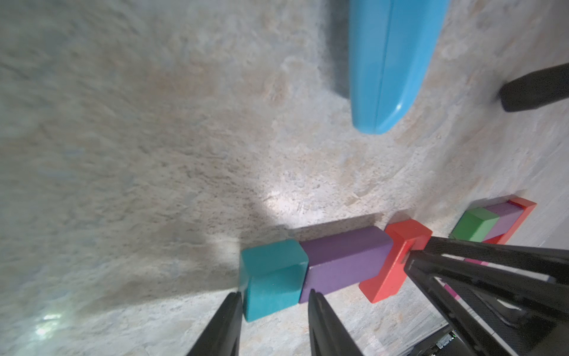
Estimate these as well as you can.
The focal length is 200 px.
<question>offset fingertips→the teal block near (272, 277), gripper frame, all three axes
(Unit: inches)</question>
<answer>left by 0.1 inches, up by 0.6 inches, back by 0.1 inches</answer>
